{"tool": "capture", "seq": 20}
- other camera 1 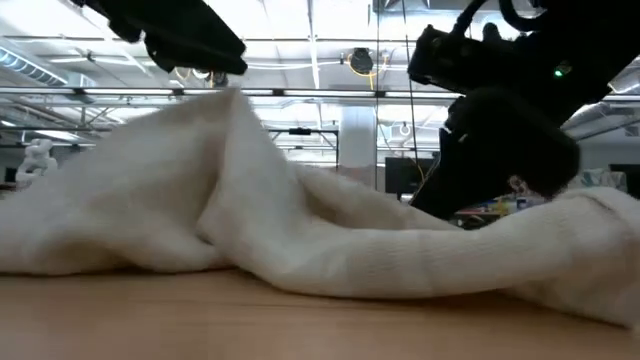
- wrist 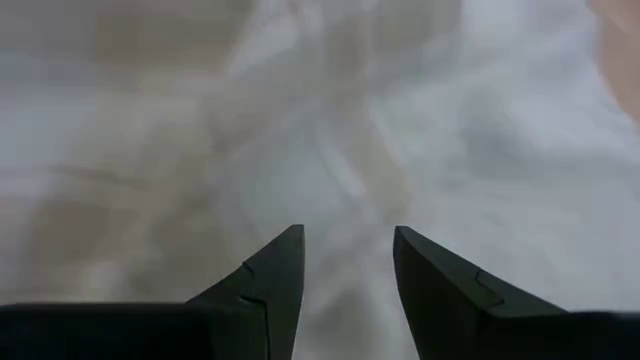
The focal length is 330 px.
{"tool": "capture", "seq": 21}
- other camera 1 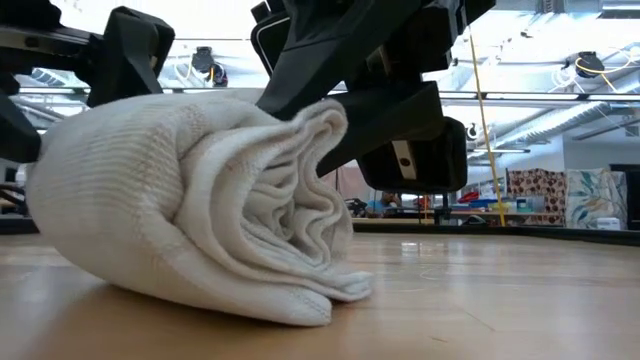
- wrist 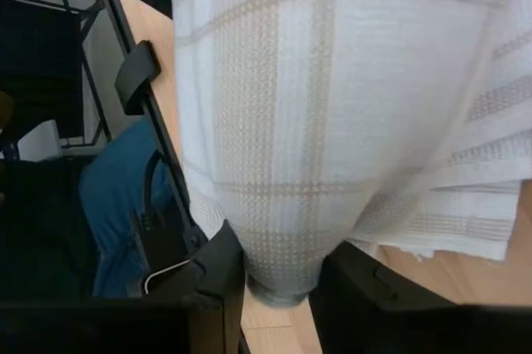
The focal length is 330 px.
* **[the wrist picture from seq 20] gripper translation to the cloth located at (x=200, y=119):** 0.067 m left; 0.029 m up; 0.057 m forward.
